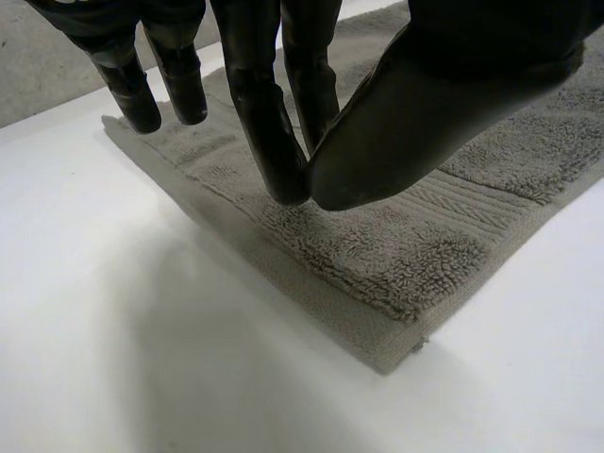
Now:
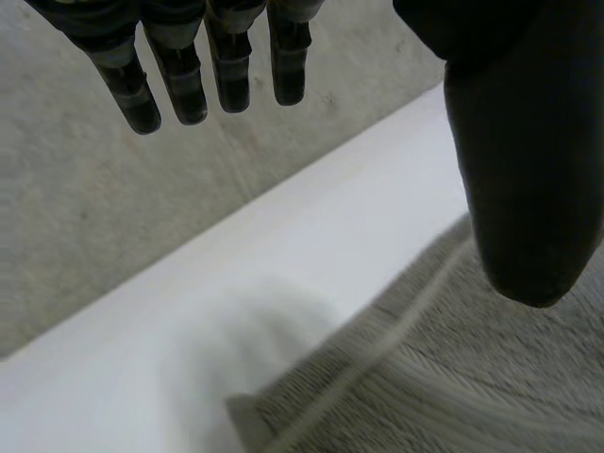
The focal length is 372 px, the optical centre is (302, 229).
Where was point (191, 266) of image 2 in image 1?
[99, 101]
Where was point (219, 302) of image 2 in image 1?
[113, 116]
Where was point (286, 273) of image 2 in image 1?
[162, 102]
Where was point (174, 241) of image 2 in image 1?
[89, 85]
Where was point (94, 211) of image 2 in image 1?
[13, 42]
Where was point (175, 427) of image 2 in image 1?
[69, 160]
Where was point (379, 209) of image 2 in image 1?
hidden
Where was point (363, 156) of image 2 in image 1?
hidden
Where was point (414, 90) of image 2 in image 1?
out of view
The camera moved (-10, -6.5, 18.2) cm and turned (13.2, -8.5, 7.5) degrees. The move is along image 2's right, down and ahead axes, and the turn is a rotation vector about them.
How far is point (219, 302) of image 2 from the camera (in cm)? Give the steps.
Match in image 1: (113, 116)
Lens distortion: small
With the camera's turn undone = (113, 116) rotated by (-13.2, 8.5, -7.5) degrees = (177, 228)
Disparity in y = 228 - 302 = -74 px
Pixels from centre = 228 - 229 = -1 px
Depth = (focal length × move down - pixels from centre × move ahead) / disparity = (372 × (-6.5) - (-1) × 18.2) / (-74) = (-2418 - (-18.2)) / (-74) = -2399.8 / (-74) = 32.4 cm
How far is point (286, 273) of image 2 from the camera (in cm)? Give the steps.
Match in image 1: (162, 102)
Lens distortion: small
With the camera's turn undone = (162, 102) rotated by (-13.2, 8.5, -7.5) degrees = (218, 209)
Disparity in x = 218 - 286 = -68 px
Pixels from centre = 218 - 302 = -84 px
Depth = (focal length × move right - pixels from centre × move ahead) / disparity = (372 × (-10) - (-84) × 18.2) / (-68) = (-3720 - (-1528.8)) / (-68) = -2191.2 / (-68) = 32.2 cm
